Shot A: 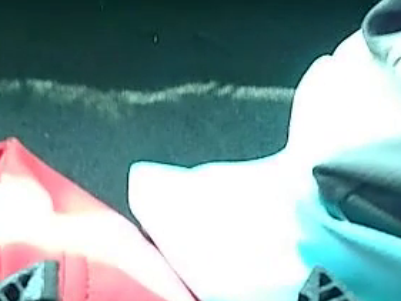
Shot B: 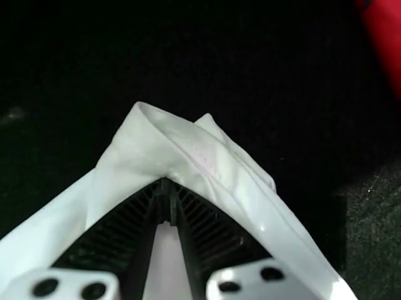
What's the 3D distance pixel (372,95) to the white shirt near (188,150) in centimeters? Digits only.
8.8
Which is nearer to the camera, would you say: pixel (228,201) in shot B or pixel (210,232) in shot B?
pixel (210,232) in shot B
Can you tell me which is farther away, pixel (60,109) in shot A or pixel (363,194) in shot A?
pixel (60,109) in shot A
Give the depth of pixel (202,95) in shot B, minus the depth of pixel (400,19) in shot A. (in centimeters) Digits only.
-11.3
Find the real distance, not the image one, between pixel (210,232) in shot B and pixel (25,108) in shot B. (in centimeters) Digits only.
9.4
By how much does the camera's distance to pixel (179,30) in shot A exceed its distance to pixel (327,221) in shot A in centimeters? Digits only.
18.0
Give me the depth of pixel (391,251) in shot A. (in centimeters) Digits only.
16.6
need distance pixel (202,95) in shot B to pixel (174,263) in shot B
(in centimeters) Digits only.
8.4
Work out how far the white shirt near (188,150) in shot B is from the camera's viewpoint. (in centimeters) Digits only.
14.3
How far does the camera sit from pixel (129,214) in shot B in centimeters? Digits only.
11.9
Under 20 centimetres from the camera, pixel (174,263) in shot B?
yes
